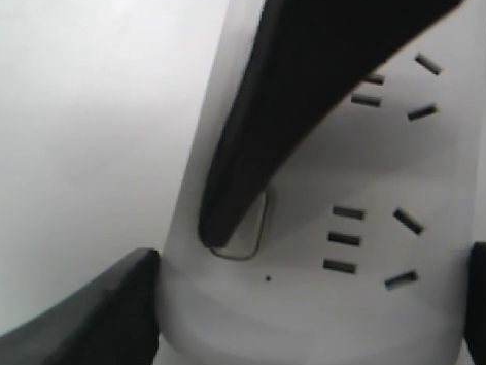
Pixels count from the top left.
In the photo, does the power strip at pixel <392, 326> appear to the left of the hand? No.
Identify whether the end switch at pixel <253, 240> is left or right of the gripper in the image. Tell me briefly. The answer is left.
